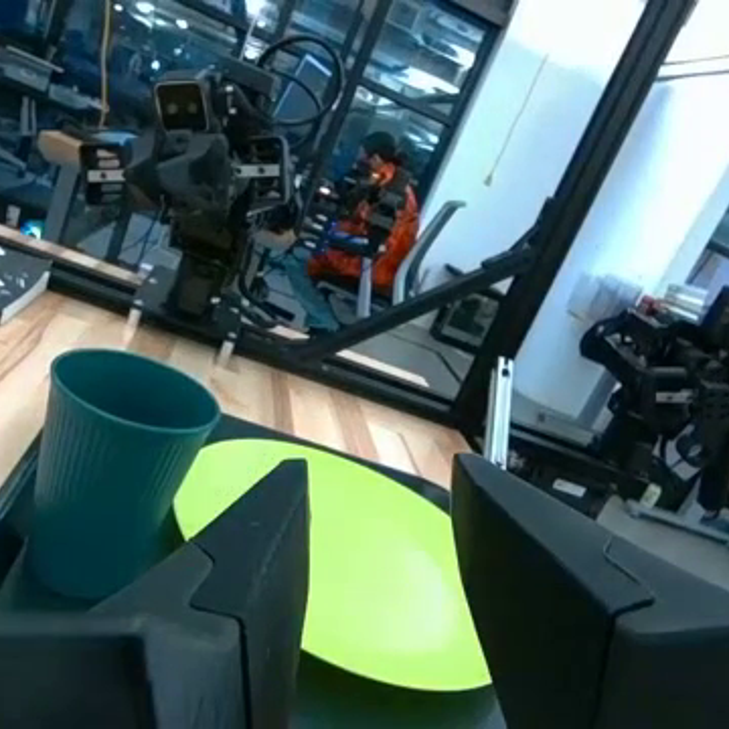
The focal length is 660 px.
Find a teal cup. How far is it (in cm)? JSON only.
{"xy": [142, 401], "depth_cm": 34.6}
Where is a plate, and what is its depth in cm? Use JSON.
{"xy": [389, 624], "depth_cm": 39.7}
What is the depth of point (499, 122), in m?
4.641
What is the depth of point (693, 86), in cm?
422.6
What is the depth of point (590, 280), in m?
4.598
